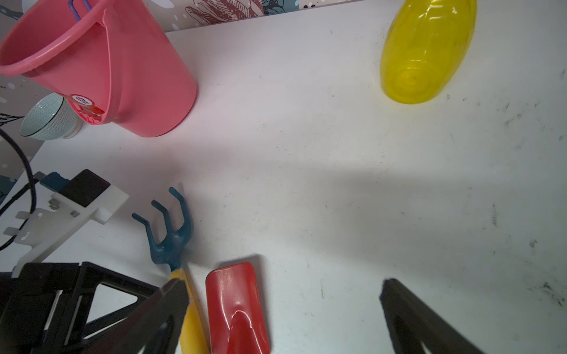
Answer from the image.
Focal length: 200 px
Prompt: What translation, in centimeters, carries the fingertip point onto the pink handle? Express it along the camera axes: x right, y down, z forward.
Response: -20.2, -21.3, 13.2

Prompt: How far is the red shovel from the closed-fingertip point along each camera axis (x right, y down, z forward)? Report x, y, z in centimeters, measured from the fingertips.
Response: -5.0, 11.6, 12.4

